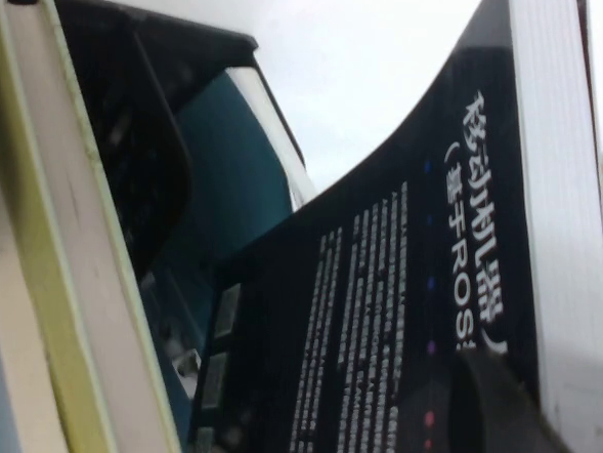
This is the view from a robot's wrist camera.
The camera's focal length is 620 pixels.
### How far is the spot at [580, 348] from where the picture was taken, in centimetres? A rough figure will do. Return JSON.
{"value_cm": 11}

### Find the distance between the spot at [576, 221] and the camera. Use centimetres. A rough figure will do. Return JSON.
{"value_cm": 12}

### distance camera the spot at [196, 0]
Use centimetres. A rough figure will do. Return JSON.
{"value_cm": 33}

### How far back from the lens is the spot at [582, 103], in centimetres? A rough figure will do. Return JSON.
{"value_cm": 13}

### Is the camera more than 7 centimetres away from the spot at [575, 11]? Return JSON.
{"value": true}

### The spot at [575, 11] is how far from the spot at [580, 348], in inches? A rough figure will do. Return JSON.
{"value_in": 3}

